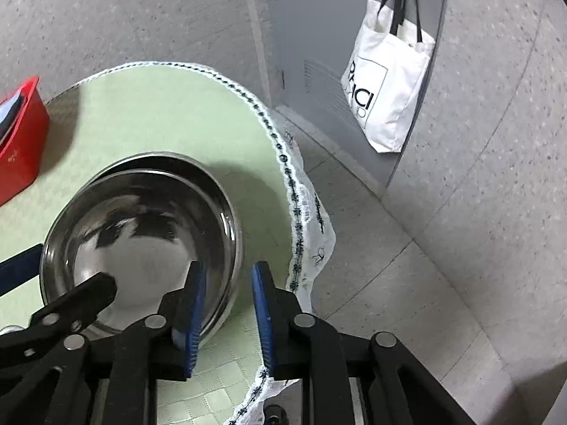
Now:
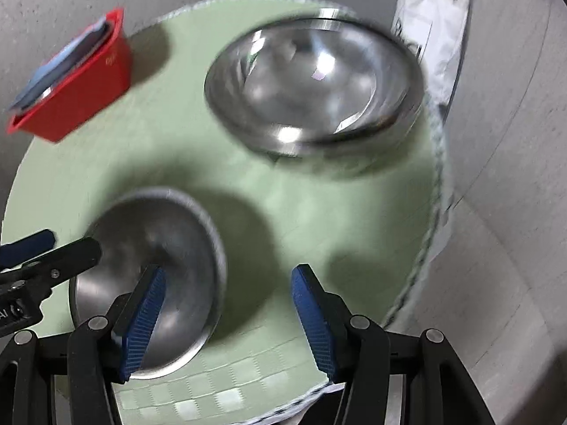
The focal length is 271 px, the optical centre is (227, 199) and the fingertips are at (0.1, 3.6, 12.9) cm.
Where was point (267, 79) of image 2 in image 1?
[94, 255]
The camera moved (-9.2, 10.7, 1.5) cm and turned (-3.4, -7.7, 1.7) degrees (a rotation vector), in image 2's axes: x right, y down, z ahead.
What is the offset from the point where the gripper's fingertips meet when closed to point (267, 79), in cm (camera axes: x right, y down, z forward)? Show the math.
In image 1: (94, 255)
Lens distortion: too large to triangulate
Depth by eye: about 16.4 cm
Right of the camera: about 2.6 cm
Down from the camera: about -7.9 cm
From the fingertips = (right, down, depth) - fingertips = (2.6, -7.9, 16.4) - (0.1, 3.6, 12.9) = (2.5, -11.5, 3.5) cm
Between the fingers? no
